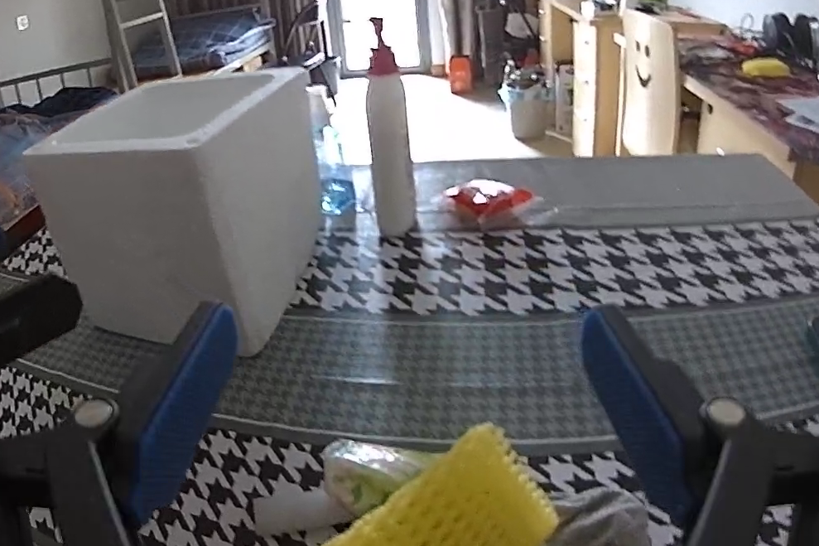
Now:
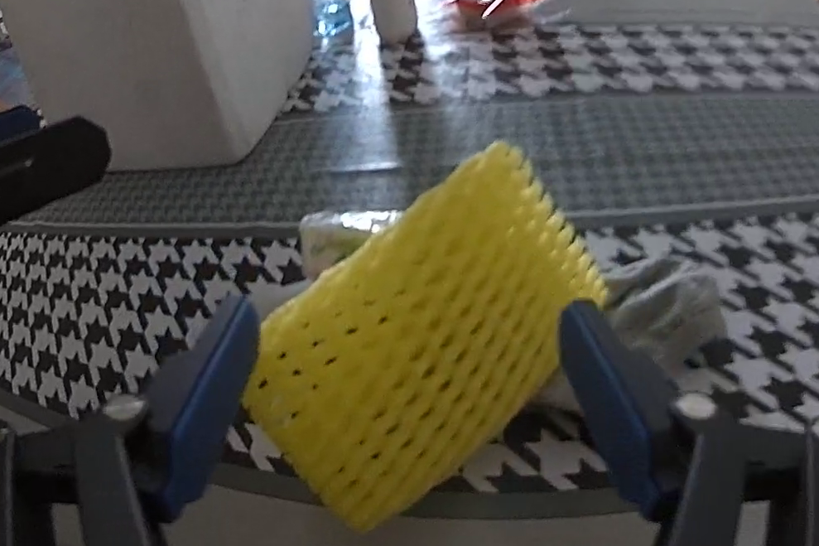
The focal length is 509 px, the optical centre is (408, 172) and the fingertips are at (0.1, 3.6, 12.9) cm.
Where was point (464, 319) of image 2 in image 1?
out of view
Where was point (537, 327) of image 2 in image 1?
out of view
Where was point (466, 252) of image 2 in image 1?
[457, 507]
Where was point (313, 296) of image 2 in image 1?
out of view
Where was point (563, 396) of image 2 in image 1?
out of view
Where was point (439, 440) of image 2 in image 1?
out of view
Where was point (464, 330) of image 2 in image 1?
out of view
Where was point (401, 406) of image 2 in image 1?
out of view
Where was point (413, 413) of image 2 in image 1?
out of view
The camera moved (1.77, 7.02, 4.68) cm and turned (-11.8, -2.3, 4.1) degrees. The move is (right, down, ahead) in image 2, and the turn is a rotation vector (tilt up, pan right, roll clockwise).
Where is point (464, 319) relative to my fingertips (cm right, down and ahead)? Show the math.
Same point in image 1: out of view, so can't triangulate
Depth ≈ 13.2 cm
Right of the camera = (x - centre x) * depth / focal length = (464 - 408) * 13.2 / 509 = 1.5 cm
Down from the camera = (y - centre y) * depth / focal length = (319 - 172) * 13.2 / 509 = 3.8 cm
Offset = (right, down, depth) - fingertips = (1.5, 3.8, 13.2) - (0.1, 3.6, 12.9) = (1.4, 0.2, 0.3) cm
Between the fingers? yes
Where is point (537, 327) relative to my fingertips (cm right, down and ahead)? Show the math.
Same point in image 1: out of view, so can't triangulate
Depth ≈ 13.9 cm
Right of the camera ≈ 3.7 cm
Down from the camera ≈ 4.5 cm
Offset = (right, down, depth) - fingertips = (3.7, 4.5, 13.9) - (0.1, 3.6, 12.9) = (3.6, 0.9, 1.0) cm
Between the fingers? maybe
